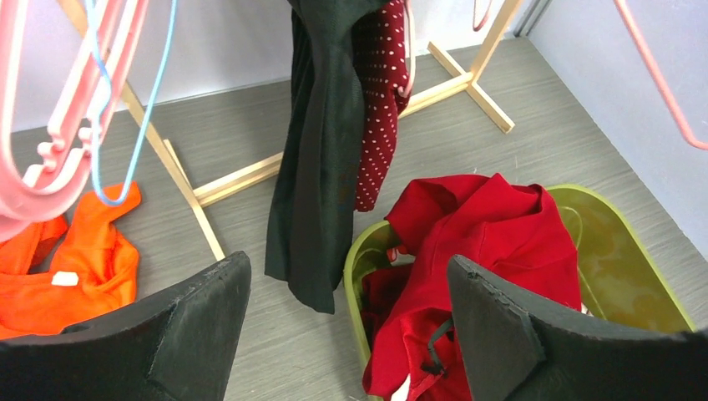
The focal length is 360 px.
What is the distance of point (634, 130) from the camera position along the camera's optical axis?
28.61 inches

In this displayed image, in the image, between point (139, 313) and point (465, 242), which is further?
point (465, 242)

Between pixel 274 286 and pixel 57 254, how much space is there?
0.300 m

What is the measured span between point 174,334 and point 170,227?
54.2 cm

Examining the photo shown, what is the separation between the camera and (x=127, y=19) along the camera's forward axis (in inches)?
8.97

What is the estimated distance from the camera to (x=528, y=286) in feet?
1.412

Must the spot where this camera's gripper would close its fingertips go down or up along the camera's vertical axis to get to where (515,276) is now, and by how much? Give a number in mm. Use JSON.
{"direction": "down", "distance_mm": 68}

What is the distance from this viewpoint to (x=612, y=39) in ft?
2.377

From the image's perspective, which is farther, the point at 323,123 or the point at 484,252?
the point at 484,252

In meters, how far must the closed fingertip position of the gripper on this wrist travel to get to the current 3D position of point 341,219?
0.193

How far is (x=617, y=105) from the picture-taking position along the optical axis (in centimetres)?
74.6

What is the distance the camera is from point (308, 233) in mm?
317

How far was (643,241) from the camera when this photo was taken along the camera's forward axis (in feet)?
2.158

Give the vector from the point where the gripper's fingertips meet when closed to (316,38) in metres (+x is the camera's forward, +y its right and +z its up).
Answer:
(0.081, -0.022, 0.123)

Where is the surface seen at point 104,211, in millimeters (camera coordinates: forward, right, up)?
(535, -373, -13)

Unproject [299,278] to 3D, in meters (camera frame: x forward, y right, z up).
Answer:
(0.371, -0.056, -0.078)

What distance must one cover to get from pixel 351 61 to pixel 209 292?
0.644 ft

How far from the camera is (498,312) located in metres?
0.096

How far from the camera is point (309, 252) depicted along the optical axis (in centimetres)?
33.5

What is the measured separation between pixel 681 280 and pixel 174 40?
961 mm

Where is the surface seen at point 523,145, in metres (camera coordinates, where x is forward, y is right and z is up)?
(0.727, 0.343, 0.116)

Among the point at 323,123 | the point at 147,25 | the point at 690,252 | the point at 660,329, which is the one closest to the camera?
the point at 323,123

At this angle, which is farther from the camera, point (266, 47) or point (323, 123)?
point (266, 47)

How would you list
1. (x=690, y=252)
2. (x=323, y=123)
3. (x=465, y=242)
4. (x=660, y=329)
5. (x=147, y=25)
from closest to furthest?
(x=323, y=123)
(x=465, y=242)
(x=660, y=329)
(x=147, y=25)
(x=690, y=252)

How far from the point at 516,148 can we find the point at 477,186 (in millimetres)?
377

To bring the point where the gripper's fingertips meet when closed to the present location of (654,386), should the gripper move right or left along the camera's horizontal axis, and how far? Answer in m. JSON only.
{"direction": "right", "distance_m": 0.045}

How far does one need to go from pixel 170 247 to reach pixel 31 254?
167mm
